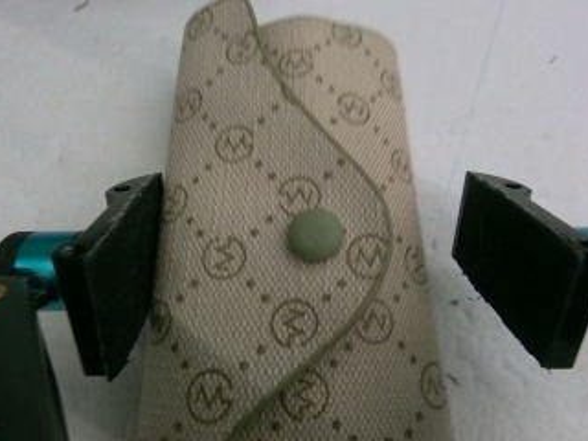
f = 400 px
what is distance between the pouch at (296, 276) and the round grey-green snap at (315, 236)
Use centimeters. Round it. 1
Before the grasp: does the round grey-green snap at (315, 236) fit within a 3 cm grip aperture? yes
